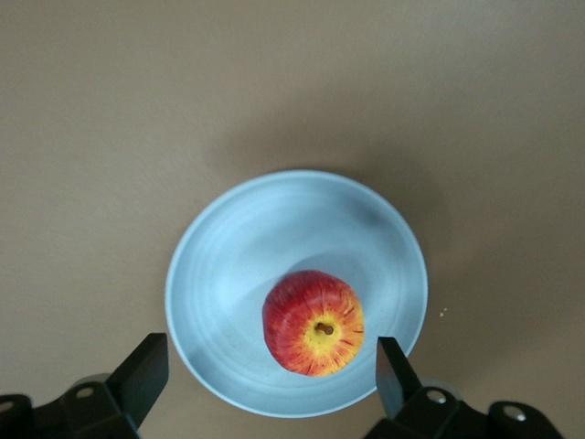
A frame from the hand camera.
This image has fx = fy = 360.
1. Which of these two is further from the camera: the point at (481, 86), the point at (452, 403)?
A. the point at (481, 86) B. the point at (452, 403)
A. the point at (481, 86)
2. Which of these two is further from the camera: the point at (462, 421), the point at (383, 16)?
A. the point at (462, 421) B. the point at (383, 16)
B. the point at (383, 16)
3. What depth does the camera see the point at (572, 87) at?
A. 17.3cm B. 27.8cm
B. 27.8cm
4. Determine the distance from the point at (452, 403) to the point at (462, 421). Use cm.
0.5cm
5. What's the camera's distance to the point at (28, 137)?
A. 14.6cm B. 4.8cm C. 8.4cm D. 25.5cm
D. 25.5cm
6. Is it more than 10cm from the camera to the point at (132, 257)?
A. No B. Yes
B. Yes
